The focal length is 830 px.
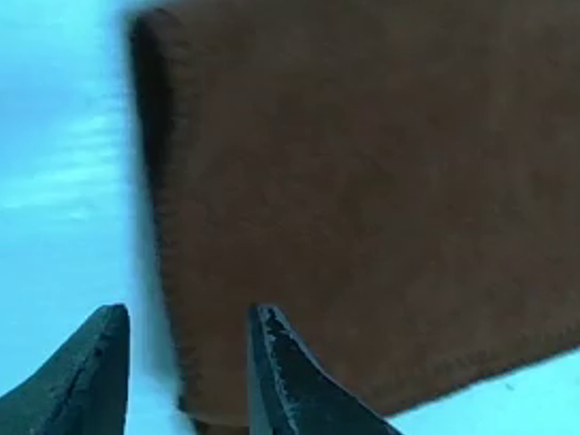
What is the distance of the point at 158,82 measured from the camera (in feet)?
0.65

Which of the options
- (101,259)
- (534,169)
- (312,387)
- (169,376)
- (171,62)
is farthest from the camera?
(534,169)

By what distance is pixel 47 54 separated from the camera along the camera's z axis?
194mm

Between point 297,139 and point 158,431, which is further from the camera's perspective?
point 158,431

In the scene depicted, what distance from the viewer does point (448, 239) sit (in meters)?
0.26

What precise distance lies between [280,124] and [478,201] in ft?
0.26

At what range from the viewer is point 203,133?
0.677ft

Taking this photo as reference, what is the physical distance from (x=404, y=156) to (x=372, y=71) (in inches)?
1.16

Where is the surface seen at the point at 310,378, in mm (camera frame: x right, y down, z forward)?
(2, 21, 108)

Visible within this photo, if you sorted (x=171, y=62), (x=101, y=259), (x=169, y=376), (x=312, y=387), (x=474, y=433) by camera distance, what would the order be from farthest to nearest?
(x=474, y=433) → (x=169, y=376) → (x=101, y=259) → (x=171, y=62) → (x=312, y=387)

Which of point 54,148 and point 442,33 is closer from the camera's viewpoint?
point 54,148

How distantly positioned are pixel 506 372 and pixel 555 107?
0.318ft

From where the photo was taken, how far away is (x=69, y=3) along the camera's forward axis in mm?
192

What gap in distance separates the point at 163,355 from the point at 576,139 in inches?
5.83

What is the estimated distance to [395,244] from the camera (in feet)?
0.83

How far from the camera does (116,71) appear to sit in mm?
203

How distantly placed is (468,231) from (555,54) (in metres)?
0.06

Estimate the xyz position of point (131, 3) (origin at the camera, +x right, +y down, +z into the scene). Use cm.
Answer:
(-3.9, -5.2, 19.8)

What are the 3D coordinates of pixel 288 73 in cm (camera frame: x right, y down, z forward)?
(-0.1, -3.7, 21.3)

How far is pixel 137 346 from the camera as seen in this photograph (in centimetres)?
23.5

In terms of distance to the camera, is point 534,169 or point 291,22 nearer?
point 291,22

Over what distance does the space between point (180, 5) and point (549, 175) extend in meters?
0.14

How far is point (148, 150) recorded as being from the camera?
8.33 inches
